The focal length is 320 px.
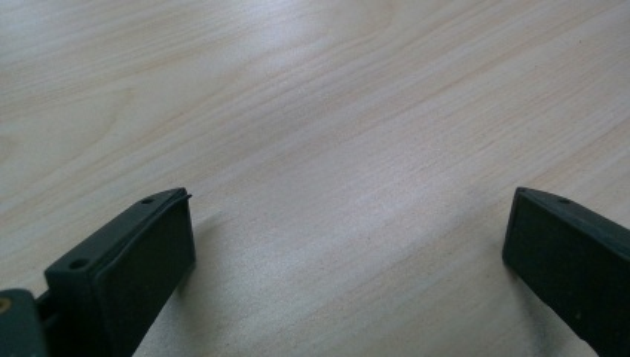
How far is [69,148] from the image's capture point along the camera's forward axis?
0.394 feet

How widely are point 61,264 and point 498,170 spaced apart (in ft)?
0.41

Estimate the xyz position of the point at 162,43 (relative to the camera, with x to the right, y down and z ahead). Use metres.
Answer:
(-0.068, -0.061, 0.144)

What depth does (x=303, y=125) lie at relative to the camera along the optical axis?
0.12m

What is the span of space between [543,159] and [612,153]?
0.03 metres

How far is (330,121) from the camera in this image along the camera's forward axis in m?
0.12

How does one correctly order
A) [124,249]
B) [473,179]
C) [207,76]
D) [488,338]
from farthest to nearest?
[207,76] > [473,179] > [488,338] > [124,249]

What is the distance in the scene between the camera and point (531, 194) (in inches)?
2.91

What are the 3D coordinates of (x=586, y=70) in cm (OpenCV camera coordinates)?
(11.3, -4.5, 13.3)

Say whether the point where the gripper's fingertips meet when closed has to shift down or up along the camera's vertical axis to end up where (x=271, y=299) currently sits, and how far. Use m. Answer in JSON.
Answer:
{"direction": "down", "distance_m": 0.029}

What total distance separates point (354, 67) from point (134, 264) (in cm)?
11.0

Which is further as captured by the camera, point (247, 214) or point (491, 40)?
point (491, 40)

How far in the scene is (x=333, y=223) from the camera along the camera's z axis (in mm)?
107

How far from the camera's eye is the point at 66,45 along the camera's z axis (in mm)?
144

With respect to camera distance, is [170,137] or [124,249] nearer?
[124,249]

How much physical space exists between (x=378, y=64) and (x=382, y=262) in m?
0.08

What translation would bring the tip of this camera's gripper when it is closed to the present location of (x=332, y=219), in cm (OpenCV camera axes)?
(-0.4, 0.6, -0.6)

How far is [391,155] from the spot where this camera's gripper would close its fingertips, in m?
0.03

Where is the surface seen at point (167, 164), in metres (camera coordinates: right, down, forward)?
(-0.054, -0.005, 0.117)

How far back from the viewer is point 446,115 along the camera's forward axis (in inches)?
4.96

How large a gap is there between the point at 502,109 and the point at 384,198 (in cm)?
6.3

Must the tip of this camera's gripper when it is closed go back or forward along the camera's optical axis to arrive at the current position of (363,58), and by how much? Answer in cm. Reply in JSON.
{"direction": "forward", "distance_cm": 2.5}

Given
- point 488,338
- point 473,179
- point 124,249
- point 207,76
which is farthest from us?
point 207,76

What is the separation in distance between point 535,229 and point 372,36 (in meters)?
0.11

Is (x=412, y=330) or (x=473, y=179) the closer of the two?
(x=412, y=330)

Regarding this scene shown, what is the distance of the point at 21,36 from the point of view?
14.6 cm

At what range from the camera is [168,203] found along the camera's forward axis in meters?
0.08
